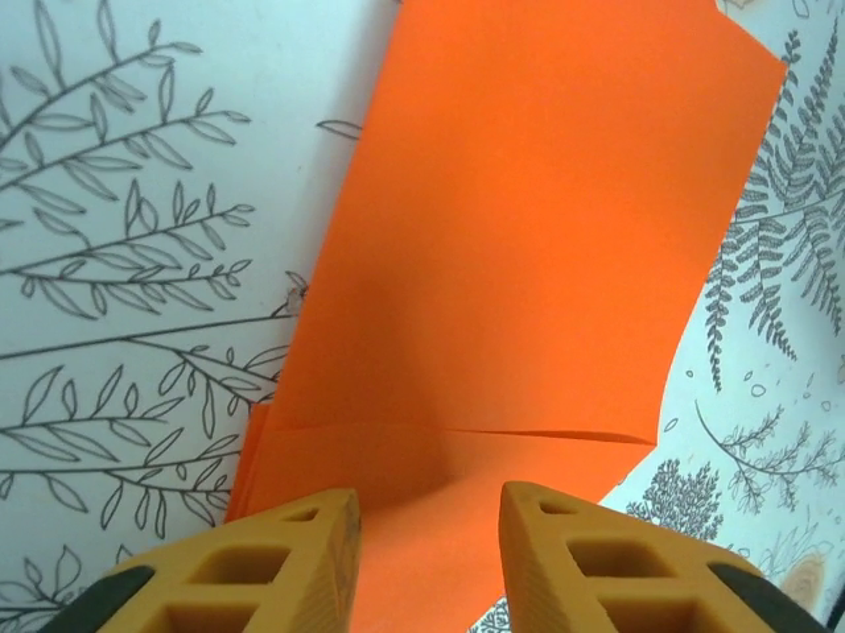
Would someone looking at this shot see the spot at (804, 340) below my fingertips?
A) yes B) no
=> B)
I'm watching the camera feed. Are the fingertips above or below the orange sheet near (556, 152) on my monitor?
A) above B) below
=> B)
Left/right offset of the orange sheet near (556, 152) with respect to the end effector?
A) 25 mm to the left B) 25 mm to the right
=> B)
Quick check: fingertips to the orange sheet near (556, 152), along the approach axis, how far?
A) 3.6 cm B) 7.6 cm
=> A)
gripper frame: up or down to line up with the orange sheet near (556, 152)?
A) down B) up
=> B)
